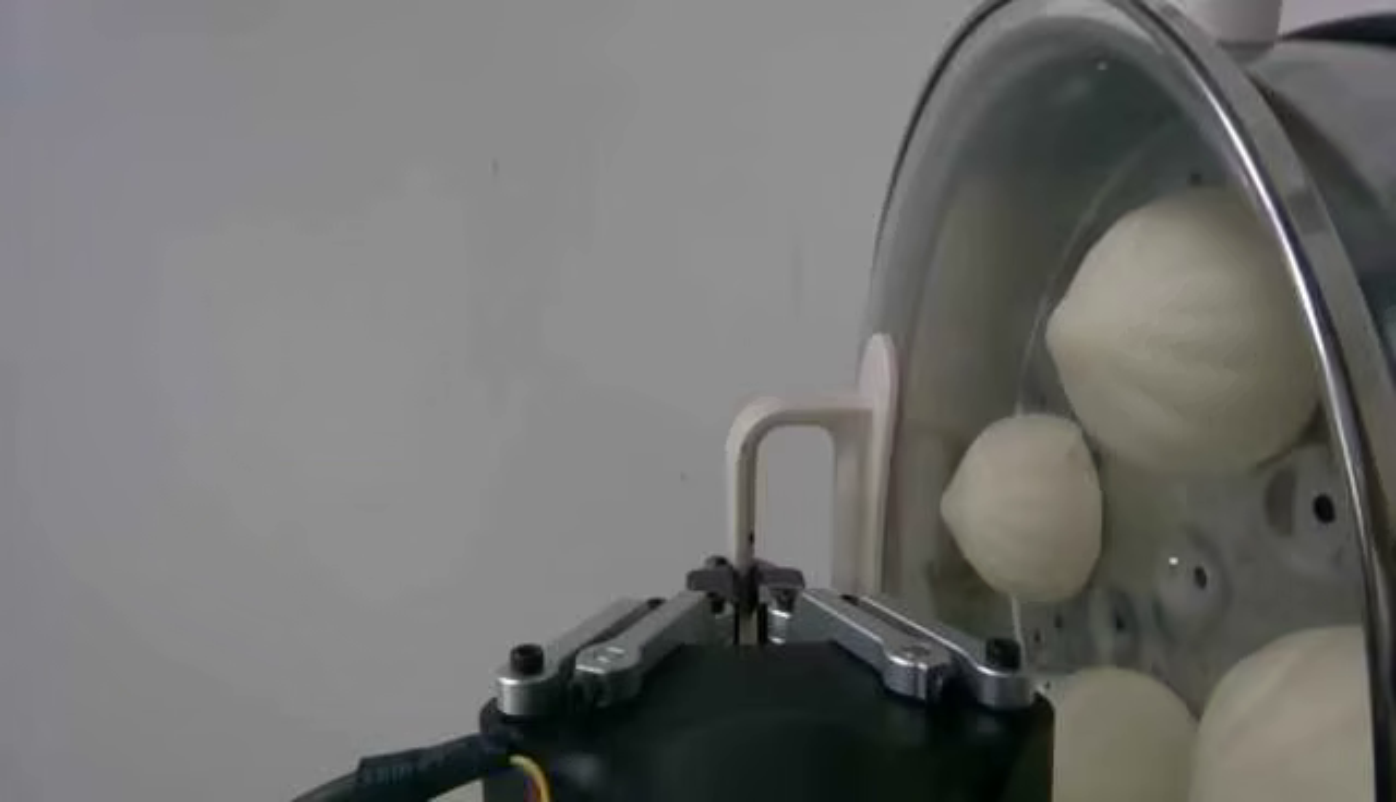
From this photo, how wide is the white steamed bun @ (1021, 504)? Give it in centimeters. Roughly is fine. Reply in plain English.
The real-world width of the white steamed bun @ (1021, 504) is close to 6 centimeters.
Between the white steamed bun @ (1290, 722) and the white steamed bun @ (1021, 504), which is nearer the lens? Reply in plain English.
Between the white steamed bun @ (1021, 504) and the white steamed bun @ (1290, 722), the one closer to the camera is the white steamed bun @ (1290, 722).
